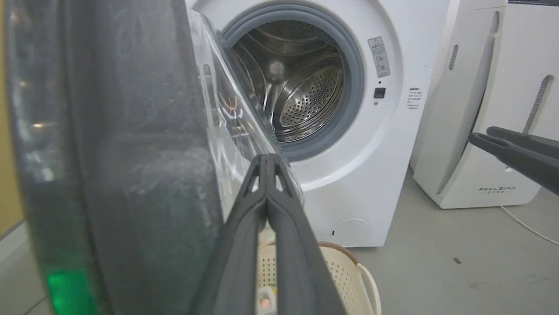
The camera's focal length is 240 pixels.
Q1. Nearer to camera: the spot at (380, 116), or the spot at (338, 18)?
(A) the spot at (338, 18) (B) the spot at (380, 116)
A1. A

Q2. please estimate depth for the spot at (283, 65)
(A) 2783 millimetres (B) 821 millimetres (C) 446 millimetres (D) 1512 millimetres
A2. B

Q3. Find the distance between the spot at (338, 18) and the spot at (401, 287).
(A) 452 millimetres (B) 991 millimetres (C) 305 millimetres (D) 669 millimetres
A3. D

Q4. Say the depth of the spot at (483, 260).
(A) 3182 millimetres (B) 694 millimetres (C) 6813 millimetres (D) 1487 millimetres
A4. B

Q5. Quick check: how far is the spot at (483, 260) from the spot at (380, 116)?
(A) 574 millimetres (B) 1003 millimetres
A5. A

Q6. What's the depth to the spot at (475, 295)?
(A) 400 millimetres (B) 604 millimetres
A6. B

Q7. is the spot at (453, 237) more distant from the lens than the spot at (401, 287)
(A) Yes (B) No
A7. A

